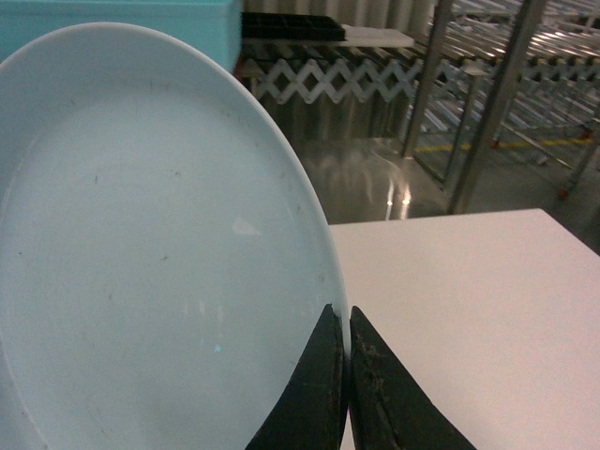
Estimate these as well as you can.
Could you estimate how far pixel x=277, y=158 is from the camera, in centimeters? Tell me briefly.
The depth is 10.0 centimeters.

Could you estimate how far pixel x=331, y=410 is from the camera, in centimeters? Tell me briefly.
The depth is 6.7 centimeters.

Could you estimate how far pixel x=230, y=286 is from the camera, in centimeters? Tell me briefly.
The depth is 11.2 centimeters.

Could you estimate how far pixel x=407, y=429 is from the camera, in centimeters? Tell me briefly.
The depth is 6.3 centimeters.

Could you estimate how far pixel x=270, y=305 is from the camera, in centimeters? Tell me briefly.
The depth is 10.7 centimeters.

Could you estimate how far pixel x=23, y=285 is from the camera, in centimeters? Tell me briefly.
The depth is 14.8 centimeters.

